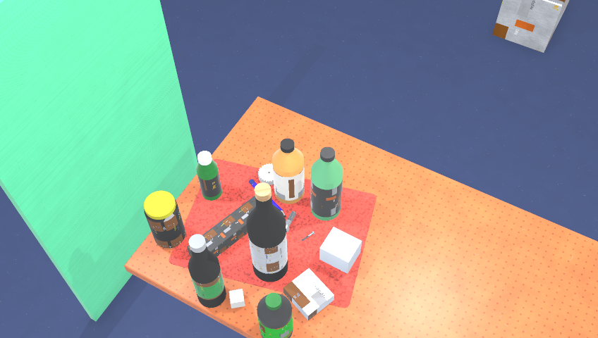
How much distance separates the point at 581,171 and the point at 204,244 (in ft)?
5.29

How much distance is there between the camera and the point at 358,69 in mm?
2623

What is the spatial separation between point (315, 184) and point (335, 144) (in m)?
0.25

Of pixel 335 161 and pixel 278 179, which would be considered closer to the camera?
pixel 335 161

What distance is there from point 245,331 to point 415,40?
5.574ft

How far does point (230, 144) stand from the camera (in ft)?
5.37

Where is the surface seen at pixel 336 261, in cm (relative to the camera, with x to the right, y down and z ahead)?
(8.0, 19.6, 141.3)

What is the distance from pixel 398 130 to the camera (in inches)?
96.25

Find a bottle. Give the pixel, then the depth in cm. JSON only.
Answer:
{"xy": [326, 185], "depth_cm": 139.0}

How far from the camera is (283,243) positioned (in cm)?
132.3

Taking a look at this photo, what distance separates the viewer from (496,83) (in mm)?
2572

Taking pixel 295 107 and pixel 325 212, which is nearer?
pixel 325 212

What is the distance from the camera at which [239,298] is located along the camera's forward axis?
137.0 cm

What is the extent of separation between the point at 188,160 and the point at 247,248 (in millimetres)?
752

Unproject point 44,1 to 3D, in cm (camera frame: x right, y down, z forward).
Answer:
(-49.8, -33.0, 131.0)

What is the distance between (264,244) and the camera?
4.222 ft

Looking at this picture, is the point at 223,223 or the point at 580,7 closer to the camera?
the point at 223,223

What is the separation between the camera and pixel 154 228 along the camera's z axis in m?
1.40
